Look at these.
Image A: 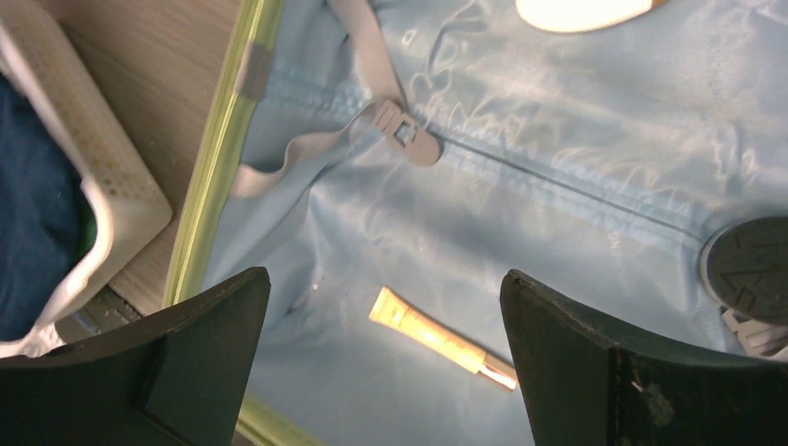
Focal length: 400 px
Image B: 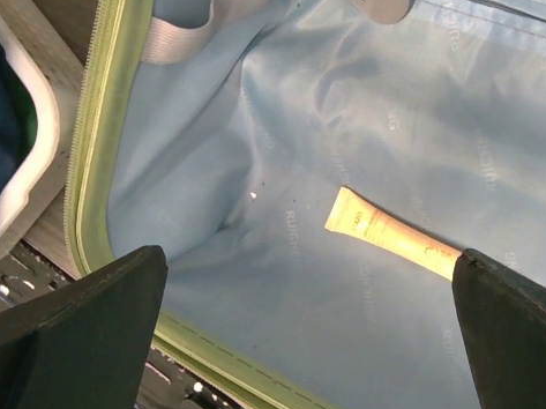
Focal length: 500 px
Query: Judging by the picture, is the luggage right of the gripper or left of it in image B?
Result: right
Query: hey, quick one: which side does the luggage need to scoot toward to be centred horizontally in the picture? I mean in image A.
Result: left
